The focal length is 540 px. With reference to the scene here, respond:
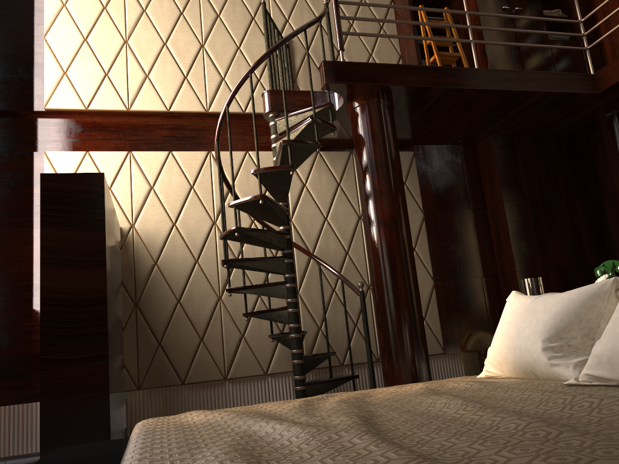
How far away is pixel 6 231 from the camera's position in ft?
12.4

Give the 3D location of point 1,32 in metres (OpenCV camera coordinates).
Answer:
(-2.34, -1.51, 4.07)

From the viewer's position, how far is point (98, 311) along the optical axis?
2646 mm

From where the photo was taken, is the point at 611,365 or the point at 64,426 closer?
the point at 611,365

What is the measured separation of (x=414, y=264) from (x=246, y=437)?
2.51 m

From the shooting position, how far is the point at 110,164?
403 cm

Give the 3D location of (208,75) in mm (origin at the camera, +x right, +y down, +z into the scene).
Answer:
(-827, -1289, 4405)

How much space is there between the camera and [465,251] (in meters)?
4.66

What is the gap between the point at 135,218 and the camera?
400cm

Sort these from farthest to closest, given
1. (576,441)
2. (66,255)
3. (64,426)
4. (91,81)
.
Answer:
(91,81), (66,255), (64,426), (576,441)

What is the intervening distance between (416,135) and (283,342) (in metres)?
2.11

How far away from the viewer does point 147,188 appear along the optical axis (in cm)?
406

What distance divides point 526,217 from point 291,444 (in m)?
4.11

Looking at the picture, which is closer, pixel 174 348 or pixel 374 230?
pixel 374 230

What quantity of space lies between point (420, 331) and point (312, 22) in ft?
7.26

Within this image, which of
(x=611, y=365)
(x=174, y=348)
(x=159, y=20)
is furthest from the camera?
(x=159, y=20)

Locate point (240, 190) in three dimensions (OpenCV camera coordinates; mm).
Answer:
(-544, -333, 4253)

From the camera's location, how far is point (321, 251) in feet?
14.2

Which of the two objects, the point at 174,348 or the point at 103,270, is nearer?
the point at 103,270

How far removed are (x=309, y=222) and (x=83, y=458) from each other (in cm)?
305

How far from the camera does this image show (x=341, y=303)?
168 inches

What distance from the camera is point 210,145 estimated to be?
438 cm

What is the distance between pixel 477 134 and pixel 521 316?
3284mm
